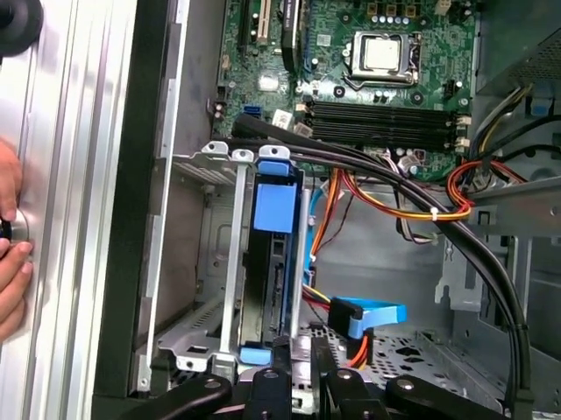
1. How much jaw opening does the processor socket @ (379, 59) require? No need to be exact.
0.07 meters.
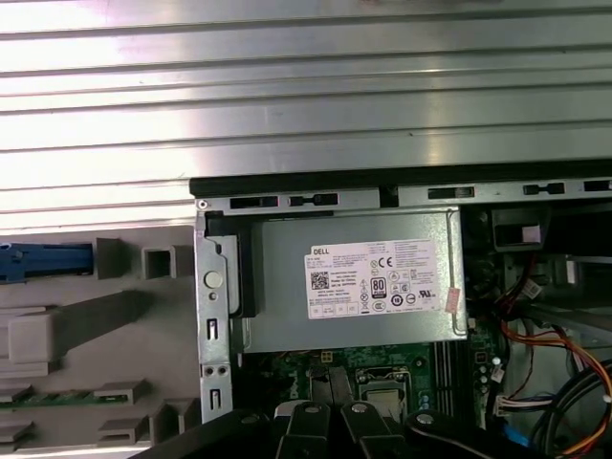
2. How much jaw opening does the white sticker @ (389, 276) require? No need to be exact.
0.04 meters.
